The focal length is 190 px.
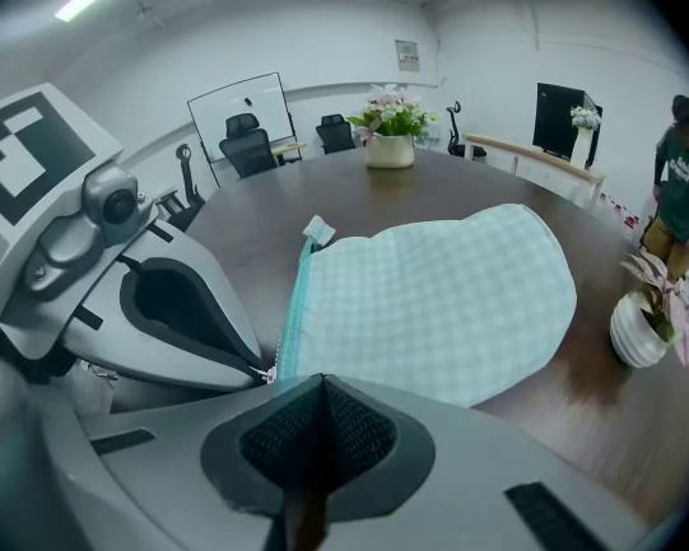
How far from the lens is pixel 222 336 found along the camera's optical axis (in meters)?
0.095

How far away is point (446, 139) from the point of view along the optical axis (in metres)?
3.009

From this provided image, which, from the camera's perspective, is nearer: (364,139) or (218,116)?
(364,139)

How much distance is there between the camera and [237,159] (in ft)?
5.126

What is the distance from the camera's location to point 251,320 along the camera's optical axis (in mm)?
151

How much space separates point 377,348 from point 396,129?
48.7cm

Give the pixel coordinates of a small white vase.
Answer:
[645, 325]

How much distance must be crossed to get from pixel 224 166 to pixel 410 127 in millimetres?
2832

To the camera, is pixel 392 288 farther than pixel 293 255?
No

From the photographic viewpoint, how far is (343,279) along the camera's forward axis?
0.158 metres

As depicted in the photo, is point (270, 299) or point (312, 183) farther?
point (312, 183)

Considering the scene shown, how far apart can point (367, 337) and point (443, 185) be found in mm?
346

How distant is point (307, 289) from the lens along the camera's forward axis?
15.7 centimetres

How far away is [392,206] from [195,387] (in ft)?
0.982

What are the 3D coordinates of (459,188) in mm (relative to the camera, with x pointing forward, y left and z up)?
(315, -213, 159)

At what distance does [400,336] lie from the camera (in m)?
0.127

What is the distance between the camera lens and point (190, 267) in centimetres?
9.1

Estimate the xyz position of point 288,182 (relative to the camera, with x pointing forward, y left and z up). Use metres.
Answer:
(0.470, 0.145, 0.249)
